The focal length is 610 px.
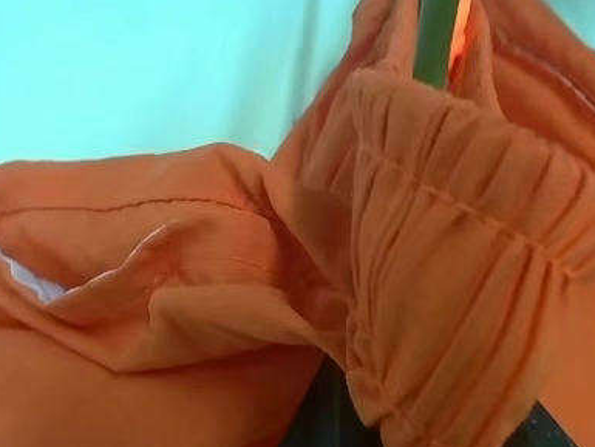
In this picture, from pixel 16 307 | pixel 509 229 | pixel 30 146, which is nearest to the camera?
pixel 509 229

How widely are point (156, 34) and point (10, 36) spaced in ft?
0.216

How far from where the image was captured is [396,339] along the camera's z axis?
6.0 centimetres

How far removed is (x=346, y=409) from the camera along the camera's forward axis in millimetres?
63

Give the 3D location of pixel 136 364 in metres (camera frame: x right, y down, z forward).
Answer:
(-0.024, 0.021, 0.091)

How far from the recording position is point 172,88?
0.284 m

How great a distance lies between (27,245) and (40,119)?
175 mm

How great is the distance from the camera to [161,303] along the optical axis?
0.278ft

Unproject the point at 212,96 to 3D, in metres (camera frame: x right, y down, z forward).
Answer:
(-0.037, -0.056, 0.282)

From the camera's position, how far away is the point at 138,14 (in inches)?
12.39

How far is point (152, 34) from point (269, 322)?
260mm

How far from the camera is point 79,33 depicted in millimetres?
304

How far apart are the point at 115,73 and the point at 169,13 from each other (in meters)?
0.050

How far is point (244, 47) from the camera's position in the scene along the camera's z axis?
0.998 feet

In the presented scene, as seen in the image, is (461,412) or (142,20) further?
(142,20)

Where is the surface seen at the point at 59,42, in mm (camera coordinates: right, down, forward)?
(-110, -84, 299)

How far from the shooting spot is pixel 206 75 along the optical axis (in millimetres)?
291

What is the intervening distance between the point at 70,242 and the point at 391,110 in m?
0.068

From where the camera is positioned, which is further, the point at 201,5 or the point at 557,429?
the point at 201,5

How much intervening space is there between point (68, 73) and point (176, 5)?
69 millimetres

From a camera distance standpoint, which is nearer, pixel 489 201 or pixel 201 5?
pixel 489 201

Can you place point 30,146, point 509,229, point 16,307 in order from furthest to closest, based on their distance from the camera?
1. point 30,146
2. point 16,307
3. point 509,229

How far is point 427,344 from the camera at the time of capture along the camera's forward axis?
2.31 inches
